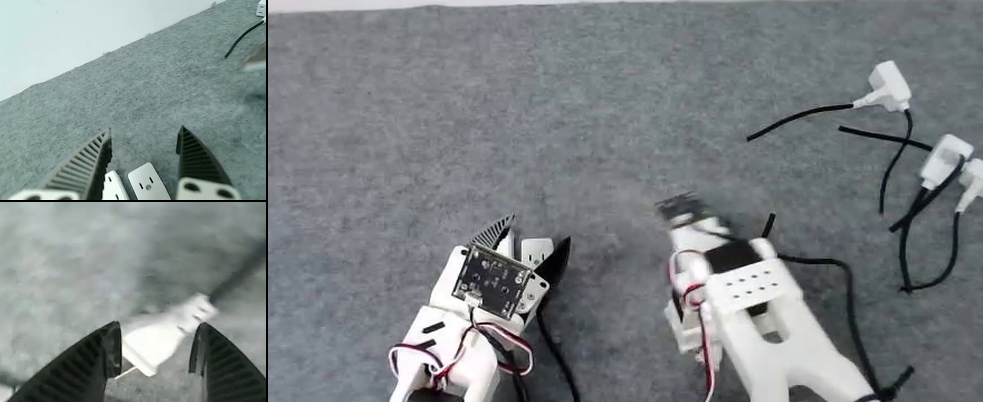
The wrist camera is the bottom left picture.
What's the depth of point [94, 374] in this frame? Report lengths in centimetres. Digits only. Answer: 10.7
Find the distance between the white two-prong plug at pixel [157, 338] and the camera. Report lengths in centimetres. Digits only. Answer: 13.7
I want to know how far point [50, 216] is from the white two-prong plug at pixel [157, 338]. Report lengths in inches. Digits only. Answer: 2.4
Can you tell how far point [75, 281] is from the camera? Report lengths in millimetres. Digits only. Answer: 135
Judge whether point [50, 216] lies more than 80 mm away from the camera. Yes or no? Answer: Yes.
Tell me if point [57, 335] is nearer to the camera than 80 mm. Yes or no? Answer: No.
